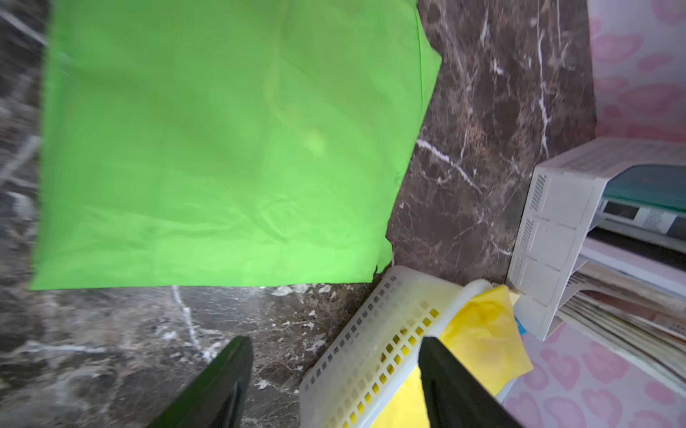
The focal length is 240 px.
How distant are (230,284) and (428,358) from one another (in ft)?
0.505

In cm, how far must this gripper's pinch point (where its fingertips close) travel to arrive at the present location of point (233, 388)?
3.8

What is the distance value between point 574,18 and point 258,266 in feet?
1.671

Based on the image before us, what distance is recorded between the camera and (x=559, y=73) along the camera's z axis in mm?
358

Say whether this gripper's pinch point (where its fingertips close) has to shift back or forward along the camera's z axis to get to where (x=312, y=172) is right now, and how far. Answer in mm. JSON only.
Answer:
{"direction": "forward", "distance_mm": 89}

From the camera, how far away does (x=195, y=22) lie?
5.15 inches

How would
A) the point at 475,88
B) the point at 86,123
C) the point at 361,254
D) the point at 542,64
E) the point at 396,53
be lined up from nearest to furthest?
the point at 86,123
the point at 396,53
the point at 361,254
the point at 475,88
the point at 542,64

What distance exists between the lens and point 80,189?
12.8 centimetres

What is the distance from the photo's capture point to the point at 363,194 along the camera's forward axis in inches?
8.48

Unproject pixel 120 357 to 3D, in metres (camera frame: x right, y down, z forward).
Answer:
(-0.169, 0.106, 0.187)

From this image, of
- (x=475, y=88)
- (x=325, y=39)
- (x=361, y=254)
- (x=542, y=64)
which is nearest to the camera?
(x=325, y=39)

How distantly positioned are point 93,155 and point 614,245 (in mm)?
603

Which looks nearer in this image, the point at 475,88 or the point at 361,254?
the point at 361,254

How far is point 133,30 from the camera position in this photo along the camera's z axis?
12.1 centimetres

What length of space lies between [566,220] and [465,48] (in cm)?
31.7

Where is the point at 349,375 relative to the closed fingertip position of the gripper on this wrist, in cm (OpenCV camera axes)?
(1.3, 10.8, 15.3)

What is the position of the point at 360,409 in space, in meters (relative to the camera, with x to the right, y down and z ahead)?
(0.022, 0.166, 0.216)

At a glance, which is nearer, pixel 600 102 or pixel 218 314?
pixel 218 314

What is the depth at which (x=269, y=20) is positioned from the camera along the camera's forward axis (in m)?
0.148

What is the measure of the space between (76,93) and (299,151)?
118mm

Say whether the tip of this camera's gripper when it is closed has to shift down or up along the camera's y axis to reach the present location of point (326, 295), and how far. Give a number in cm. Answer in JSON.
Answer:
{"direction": "down", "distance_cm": 3.7}

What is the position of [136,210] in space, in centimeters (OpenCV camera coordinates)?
(-11.8, -0.1, 14.1)

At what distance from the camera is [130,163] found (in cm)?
13.4

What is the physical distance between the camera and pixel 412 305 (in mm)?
245

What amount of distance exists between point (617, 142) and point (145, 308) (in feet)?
2.424

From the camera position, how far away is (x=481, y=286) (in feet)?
0.740

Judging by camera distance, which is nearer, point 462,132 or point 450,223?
point 462,132
